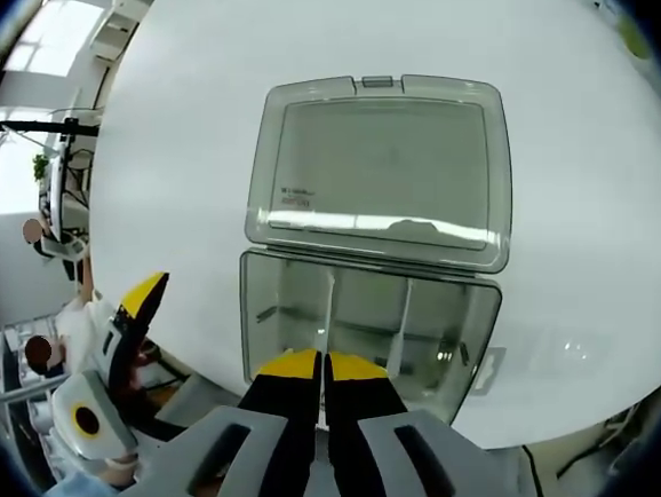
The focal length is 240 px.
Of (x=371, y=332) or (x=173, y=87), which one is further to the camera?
(x=173, y=87)

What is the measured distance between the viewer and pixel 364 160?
0.140 metres

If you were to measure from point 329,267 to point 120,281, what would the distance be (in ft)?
1.374

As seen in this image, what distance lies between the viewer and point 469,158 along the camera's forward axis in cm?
11.8

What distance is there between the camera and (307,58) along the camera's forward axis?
16.7 centimetres

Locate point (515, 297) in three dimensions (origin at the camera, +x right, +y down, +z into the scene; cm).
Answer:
(13.5, 3.6, 13.7)

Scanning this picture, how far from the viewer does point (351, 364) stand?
9.8cm

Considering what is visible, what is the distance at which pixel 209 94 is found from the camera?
0.678ft

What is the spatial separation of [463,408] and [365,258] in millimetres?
168

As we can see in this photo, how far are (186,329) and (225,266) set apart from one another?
123mm

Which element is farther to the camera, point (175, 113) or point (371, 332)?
point (175, 113)

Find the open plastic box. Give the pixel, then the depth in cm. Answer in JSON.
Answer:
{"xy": [476, 341], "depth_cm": 11.9}

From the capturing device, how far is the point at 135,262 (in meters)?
0.289

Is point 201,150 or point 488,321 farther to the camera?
point 201,150

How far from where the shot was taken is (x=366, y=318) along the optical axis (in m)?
0.175

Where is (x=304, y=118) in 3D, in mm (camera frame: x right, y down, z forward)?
(-17, -88, 148)

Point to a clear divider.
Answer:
[329,308]

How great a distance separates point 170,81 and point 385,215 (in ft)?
1.179

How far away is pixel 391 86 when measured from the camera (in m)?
0.124
